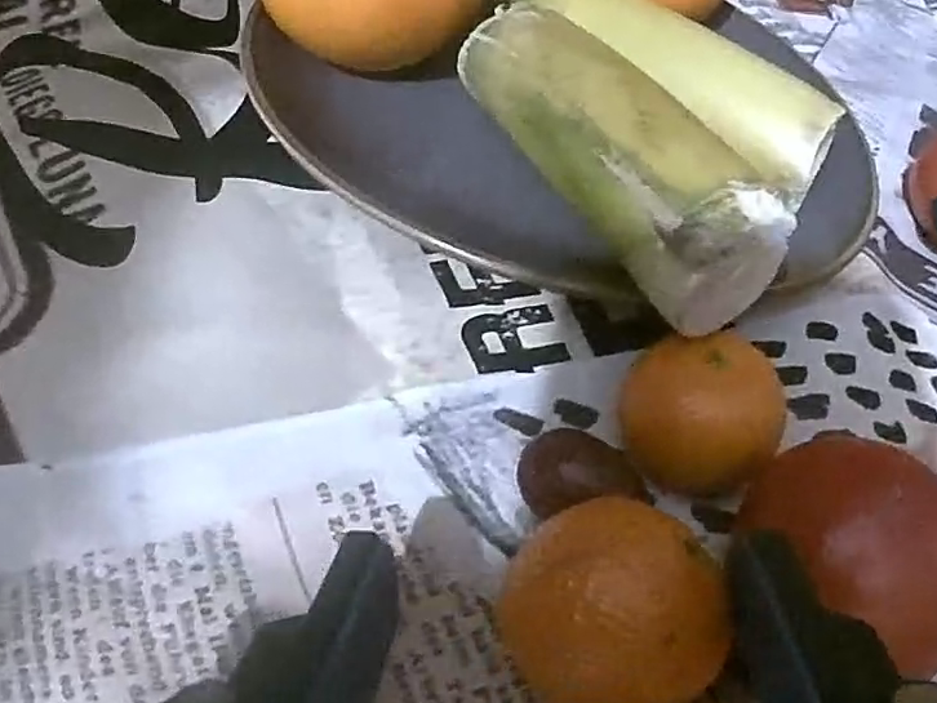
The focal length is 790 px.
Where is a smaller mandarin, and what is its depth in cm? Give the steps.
Position in the image: (698, 412)
Edges: (619, 423), (787, 408)
Apparent size = sqrt((787 - 619)^2 + (423 - 408)^2) = 169 px
Real size ≈ 3.4 cm
Distance from the camera = focal length * real size / apparent size = 790 * 3.4 / 169 = 15.9 cm
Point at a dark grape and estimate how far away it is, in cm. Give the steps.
Position in the image: (572, 468)
Edges: (518, 487), (628, 459)
Apparent size = sqrt((628 - 518)^2 + (487 - 459)^2) = 114 px
Real size ≈ 2.2 cm
Distance from the camera = focal length * real size / apparent size = 790 * 2.2 / 114 = 15.2 cm
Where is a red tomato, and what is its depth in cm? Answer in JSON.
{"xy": [856, 547], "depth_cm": 11.7}
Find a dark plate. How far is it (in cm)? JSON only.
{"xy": [411, 161], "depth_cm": 19.4}
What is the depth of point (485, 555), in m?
0.142
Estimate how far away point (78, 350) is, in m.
0.144
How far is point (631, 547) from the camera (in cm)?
10.6
